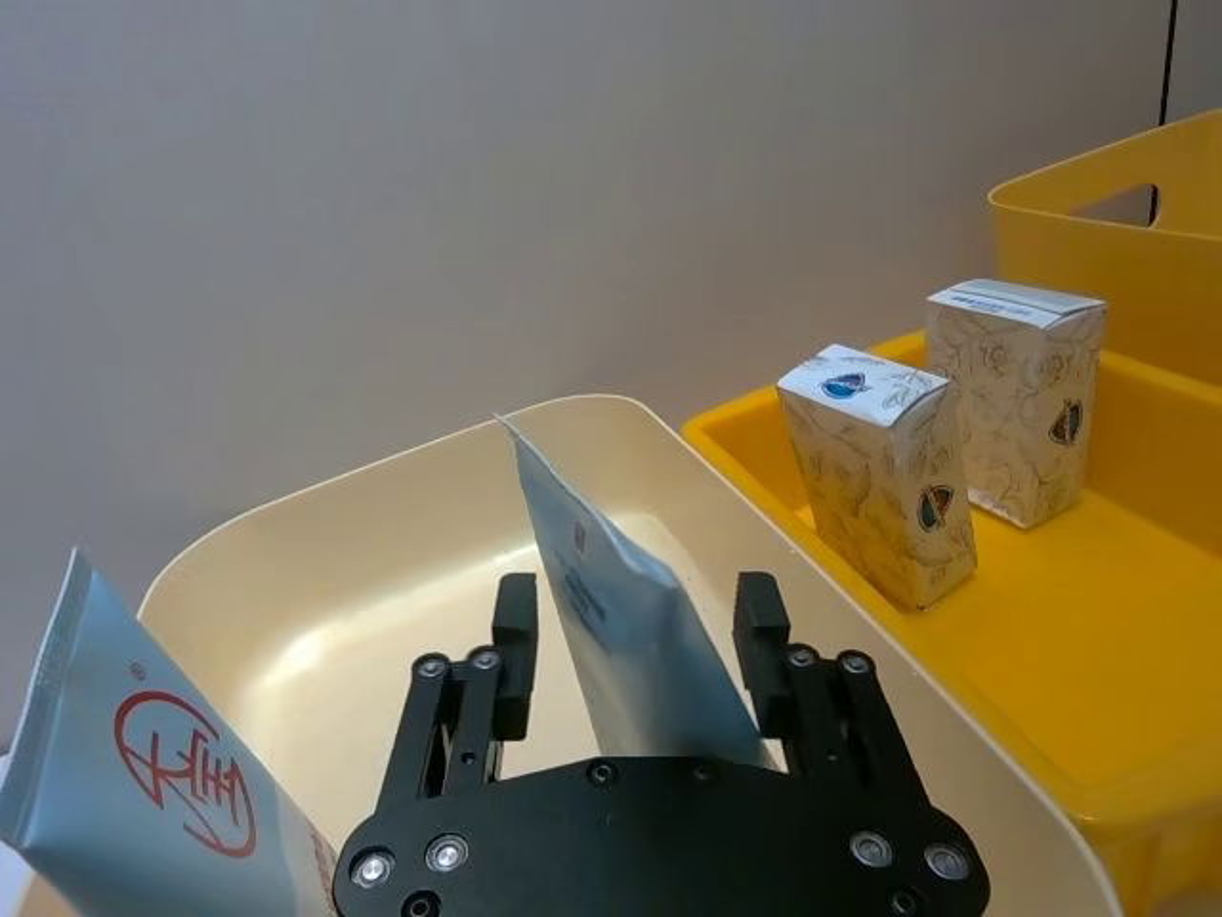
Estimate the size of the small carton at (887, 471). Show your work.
True size ≈ 10.7 cm
Edge pixels: (858, 353), (921, 607)
Apparent size = √((921 - 858)² + (607 - 353)²) = 262 px
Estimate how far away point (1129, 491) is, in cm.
33.0
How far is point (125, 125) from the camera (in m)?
0.306
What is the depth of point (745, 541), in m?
0.295
